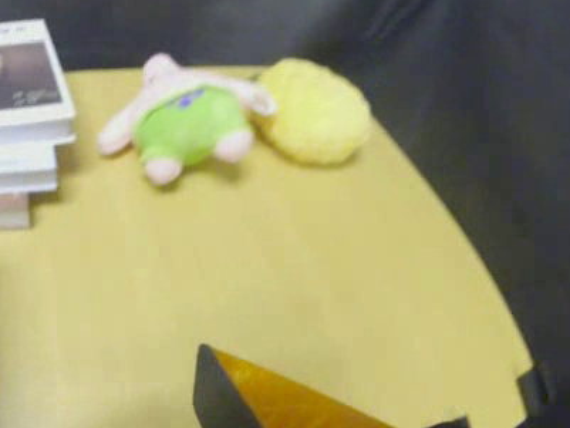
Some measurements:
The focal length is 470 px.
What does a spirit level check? It checks whether a surface is perfectly horizontal or vertical.
In terms of distance from the camera, does the yellow table located at (165, 295) exceed the yellow fluffy ball located at (316, 111)? Return a boolean. false
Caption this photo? A pink and green stuffed toy lies beside a fluffy yellow object, with a stack of books or boxes to the left.
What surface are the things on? They are on a light yellowish tabletop with a curved edge.
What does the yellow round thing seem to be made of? It seems to be made of soft, fluffy plush fabric.
how much further is pixel (9, 2) than pixel (154, 138) from the cam
No need to be exact. Use a full sentence. Pixel (9, 2) is farther from the camera than pixel (154, 138) by 12 cm.
